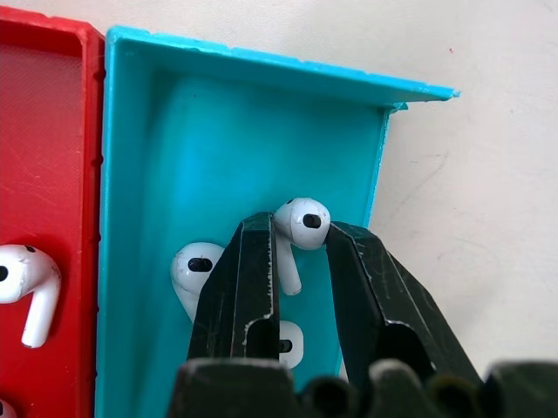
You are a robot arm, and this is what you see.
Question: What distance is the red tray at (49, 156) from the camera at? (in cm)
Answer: Roughly 9.6 cm.

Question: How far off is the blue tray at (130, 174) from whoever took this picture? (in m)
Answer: Roughly 0.082 m.

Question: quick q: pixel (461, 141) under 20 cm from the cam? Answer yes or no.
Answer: Yes.

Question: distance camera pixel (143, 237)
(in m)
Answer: Roughly 0.100 m.

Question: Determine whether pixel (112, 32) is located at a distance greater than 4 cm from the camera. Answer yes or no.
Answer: Yes.

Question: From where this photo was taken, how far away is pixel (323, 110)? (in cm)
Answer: Roughly 10.3 cm.

